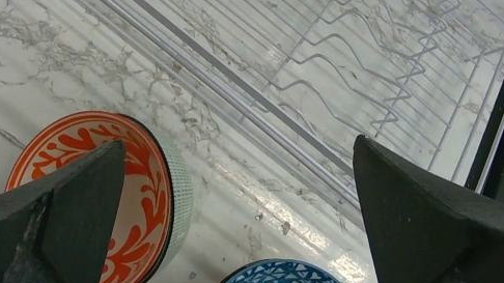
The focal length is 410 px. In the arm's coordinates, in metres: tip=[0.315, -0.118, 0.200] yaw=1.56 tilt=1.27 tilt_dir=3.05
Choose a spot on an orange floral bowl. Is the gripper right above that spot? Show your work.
Orange floral bowl: pixel (151, 224)
Where the gripper would land: (179, 208)
Gap right in the picture ~ -0.023 m
Gap up in the picture ~ -0.016 m
Picture right, in the arm's axes = (cos(yaw), sin(yaw)) = (cos(1.56), sin(1.56)) = (0.011, 1.000)
Picture up, in the arm's axes = (-sin(yaw), cos(yaw)) = (-1.000, 0.011)
Move = gap right * picture right + gap up * picture up = -0.023 * (0.011, 1.000) + (-0.016) * (-1.000, 0.011) = (0.016, -0.023) m
Target = tip + move = (0.315, -0.118) + (0.016, -0.023) = (0.331, -0.141) m
Length of the move = sqrt(0.016**2 + (-0.023)**2) = 0.028 m
Lined up (within 0.02 m)? 0.028 >= 0.02, so no
